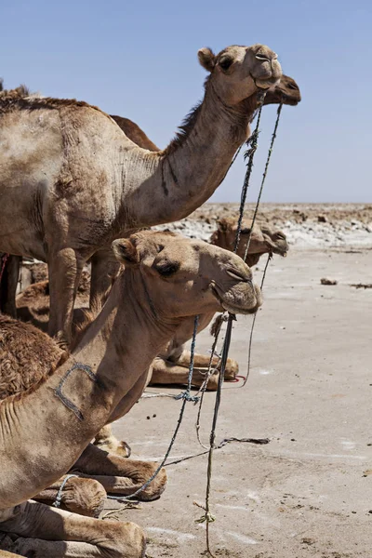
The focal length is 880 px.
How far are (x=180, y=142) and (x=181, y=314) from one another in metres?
3.76

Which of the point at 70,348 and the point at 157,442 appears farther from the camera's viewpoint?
the point at 157,442

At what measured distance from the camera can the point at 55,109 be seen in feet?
26.6

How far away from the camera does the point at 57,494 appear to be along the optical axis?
502cm

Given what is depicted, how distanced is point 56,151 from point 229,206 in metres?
72.2

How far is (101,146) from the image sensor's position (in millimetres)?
7828

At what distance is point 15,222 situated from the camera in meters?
8.01

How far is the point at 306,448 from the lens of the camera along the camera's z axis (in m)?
6.66

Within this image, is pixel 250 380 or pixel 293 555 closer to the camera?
pixel 293 555

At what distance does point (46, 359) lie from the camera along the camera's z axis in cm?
523

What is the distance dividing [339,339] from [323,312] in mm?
2434

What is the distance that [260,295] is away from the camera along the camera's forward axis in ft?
12.3

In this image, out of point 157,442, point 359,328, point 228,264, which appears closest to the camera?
point 228,264

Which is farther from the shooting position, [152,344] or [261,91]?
[261,91]

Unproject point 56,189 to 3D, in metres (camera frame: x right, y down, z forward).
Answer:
(-1.14, -0.79, 7.67)

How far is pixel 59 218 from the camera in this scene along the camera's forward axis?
761 centimetres

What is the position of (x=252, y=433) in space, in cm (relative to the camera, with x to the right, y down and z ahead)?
(53, 125, 705)

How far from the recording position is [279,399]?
8.12 metres

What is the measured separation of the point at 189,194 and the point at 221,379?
3267mm

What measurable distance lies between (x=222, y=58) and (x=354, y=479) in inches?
133

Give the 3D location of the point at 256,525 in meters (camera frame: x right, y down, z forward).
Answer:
(0.42, 1.47, 5.21)

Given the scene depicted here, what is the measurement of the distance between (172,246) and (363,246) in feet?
82.1

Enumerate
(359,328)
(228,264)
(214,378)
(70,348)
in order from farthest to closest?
(359,328), (214,378), (70,348), (228,264)
